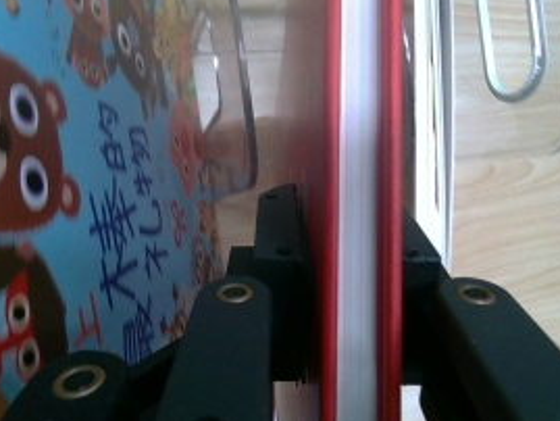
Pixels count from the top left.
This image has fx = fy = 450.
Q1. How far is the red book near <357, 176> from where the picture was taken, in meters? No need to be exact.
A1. 0.07 meters

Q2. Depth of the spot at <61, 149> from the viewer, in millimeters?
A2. 128 millimeters

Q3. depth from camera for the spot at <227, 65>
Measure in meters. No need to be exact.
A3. 0.32 meters

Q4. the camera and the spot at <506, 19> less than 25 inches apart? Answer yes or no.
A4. yes

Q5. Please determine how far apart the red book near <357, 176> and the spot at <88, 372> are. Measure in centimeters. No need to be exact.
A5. 5 centimeters

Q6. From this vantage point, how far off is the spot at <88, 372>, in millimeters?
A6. 61 millimeters

